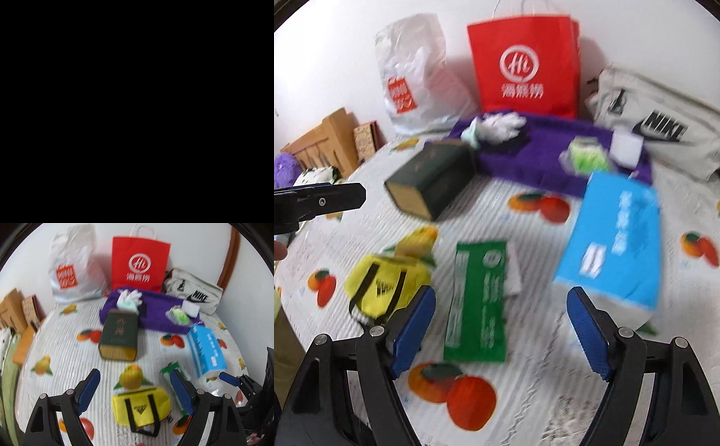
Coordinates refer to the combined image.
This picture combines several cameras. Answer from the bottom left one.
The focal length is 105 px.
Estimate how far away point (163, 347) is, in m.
0.293
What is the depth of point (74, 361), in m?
0.229
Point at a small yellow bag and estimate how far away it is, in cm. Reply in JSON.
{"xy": [142, 406], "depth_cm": 17.3}
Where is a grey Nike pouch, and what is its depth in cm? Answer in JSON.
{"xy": [193, 293], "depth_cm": 41.1}
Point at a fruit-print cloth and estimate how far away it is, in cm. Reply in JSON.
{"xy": [72, 353], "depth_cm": 24.2}
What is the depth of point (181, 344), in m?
0.307
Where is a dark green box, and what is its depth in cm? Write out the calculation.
Pixel: (119, 335)
Edges: (101, 333), (137, 336)
Size in pixels = √((137 - 101)² + (336 - 333)²) = 36 px
Real size ≈ 7.7 cm
Distance from the camera = focal length × real size / size in pixels = 105 × 7.7 / 36 = 22.5 cm
